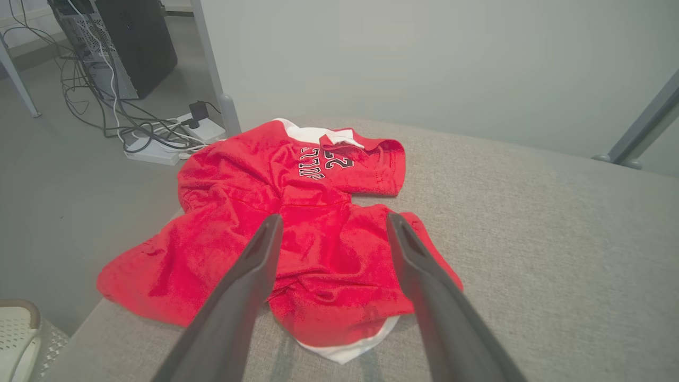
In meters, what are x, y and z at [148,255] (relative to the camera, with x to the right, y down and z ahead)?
(-0.137, 0.038, 0.183)

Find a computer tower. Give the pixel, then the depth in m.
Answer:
(138, 43), 1.180 m

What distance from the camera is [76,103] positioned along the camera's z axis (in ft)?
4.143

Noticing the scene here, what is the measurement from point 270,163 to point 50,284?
0.915m

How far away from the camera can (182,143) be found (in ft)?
3.494

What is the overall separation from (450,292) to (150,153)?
4.132 feet

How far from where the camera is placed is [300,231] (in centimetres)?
20.8

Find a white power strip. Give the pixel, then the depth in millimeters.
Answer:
(159, 151), 1031 millimeters

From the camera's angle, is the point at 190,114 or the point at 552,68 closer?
the point at 552,68

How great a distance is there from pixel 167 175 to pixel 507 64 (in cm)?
111.7

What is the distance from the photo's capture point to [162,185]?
0.952 metres

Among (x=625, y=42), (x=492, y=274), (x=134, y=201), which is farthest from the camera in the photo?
(x=134, y=201)

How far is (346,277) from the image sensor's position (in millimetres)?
169

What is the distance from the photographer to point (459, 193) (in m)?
0.266

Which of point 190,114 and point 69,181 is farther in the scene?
point 190,114

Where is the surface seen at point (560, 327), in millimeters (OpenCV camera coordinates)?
(151, 86, 174)

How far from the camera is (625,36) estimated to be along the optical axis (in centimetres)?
42.7

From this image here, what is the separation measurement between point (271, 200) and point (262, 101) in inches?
22.27

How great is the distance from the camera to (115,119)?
1.208 meters

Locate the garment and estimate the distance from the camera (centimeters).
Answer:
(318, 234), 20.5 centimeters
